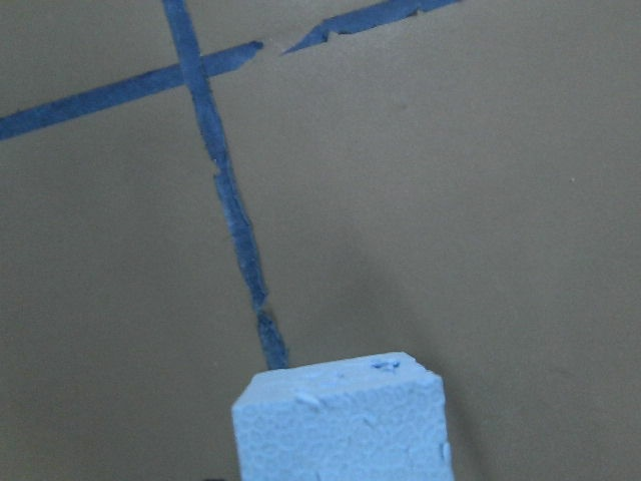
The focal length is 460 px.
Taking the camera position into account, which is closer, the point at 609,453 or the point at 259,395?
the point at 259,395

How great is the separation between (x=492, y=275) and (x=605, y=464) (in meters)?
0.086

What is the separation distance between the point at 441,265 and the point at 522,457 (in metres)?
0.082

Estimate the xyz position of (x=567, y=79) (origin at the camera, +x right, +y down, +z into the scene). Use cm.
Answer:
(10.6, -6.9, 19.9)

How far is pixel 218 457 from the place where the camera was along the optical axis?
18.4cm

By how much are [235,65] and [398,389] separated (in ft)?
0.491

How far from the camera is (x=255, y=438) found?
4.83 inches

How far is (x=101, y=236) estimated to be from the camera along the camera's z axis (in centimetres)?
19.3

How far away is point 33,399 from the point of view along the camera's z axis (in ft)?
0.614

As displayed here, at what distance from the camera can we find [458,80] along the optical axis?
199 millimetres

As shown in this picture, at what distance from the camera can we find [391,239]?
19.3 centimetres

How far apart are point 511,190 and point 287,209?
0.094 metres

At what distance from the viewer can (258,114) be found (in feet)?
0.650

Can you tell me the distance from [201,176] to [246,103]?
0.121ft

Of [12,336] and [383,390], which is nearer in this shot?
[383,390]

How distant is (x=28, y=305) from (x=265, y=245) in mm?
101

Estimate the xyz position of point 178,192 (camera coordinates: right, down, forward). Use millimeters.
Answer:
(-60, -19, 195)

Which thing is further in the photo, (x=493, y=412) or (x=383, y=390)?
(x=493, y=412)

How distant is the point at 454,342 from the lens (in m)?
0.188

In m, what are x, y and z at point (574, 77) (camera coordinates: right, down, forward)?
(0.109, -0.069, 0.199)

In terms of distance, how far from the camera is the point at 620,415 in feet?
0.606
